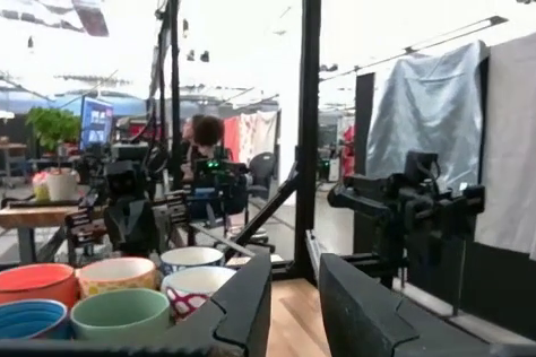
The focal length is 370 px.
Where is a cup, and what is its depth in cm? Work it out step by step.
Location: (113, 312)
Edge pixels: (71, 316), (169, 316)
Apparent span = 169 - 71 = 98 px
Physical span ≈ 8.4 cm
Depth = focal length * physical span / apparent span = 370 * 8.4 / 98 = 31.7 cm
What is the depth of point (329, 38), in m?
4.484
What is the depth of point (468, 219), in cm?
75.2
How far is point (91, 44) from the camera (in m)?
4.736
